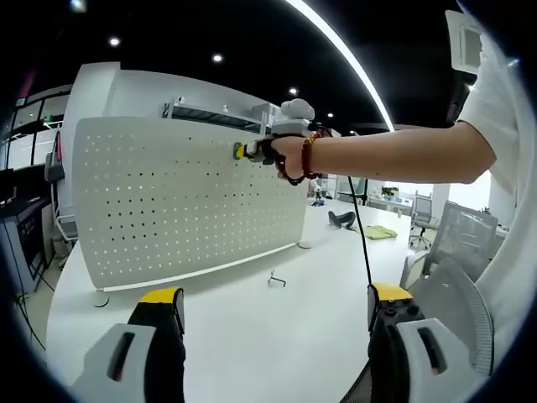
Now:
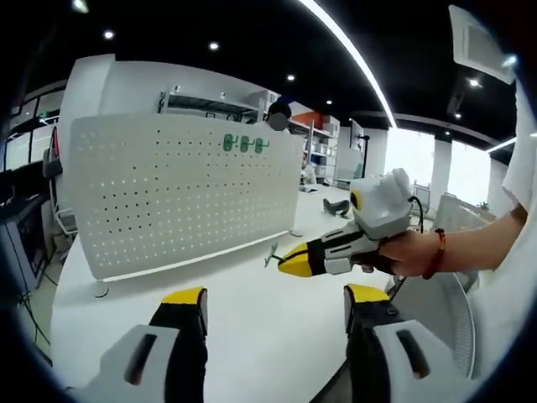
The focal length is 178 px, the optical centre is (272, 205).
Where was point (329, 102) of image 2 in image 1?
[330, 114]
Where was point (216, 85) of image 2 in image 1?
[219, 98]
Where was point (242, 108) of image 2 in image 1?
[244, 121]
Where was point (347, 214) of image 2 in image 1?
[352, 226]
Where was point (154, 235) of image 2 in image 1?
[160, 245]
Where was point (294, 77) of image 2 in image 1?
[296, 90]
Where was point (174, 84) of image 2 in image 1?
[178, 95]
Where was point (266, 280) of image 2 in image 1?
[277, 292]
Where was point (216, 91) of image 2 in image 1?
[219, 103]
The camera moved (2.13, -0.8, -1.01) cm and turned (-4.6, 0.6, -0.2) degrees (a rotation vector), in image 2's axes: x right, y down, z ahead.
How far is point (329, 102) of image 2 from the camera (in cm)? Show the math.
In image 1: (330, 114)
Lens distortion: too large to triangulate
Depth by eye ≈ 426.6 cm
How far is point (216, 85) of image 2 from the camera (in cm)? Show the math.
In image 1: (219, 98)
Lens distortion: too large to triangulate
Depth by eye ≈ 250.1 cm
